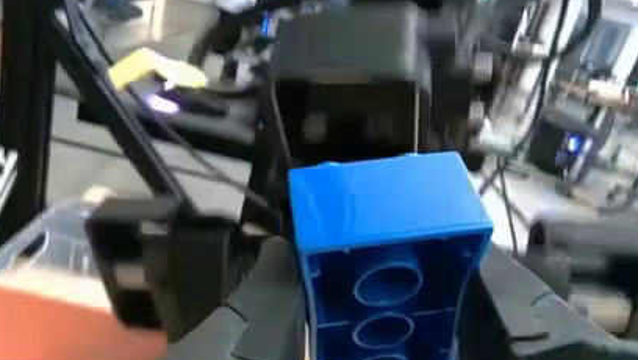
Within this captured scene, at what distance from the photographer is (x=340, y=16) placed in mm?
162

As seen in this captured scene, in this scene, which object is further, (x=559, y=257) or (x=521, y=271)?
(x=559, y=257)

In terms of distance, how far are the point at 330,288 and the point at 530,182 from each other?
464.4 centimetres

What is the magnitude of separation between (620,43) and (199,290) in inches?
210.59

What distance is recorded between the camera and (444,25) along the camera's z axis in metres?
0.169

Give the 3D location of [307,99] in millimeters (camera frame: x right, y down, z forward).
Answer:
(-4, -24, 154)

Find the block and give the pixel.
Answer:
(387, 270)

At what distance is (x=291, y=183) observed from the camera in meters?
0.087

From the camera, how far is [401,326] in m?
0.098

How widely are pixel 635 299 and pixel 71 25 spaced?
0.429 meters

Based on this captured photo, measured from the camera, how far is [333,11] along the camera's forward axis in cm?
16.3

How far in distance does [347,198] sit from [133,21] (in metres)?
4.772

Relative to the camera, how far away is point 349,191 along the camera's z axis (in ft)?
0.278

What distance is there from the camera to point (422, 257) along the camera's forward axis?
8.8 centimetres

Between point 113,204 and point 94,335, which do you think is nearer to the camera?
point 113,204

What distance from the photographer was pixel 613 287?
16.0 centimetres

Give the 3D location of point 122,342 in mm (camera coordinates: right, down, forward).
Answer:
(-134, 110, 341)
